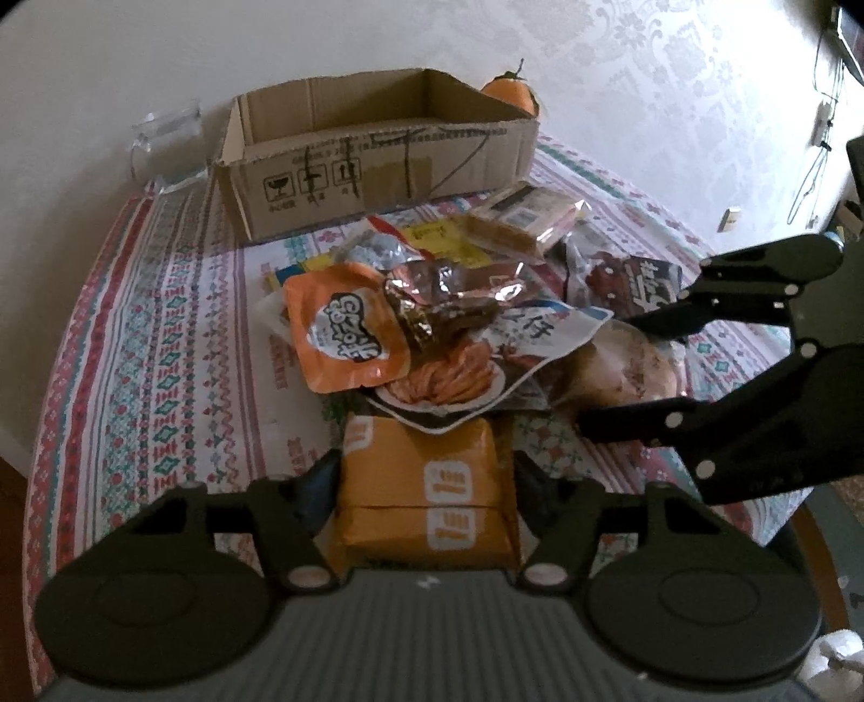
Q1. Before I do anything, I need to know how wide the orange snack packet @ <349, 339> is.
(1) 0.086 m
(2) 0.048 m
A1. 2

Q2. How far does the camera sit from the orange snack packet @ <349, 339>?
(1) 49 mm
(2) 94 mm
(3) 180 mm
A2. 3

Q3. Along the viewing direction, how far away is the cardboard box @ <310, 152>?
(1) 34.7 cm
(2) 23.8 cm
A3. 2

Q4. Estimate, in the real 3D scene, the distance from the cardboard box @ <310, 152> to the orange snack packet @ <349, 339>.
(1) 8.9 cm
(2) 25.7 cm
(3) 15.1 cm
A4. 3

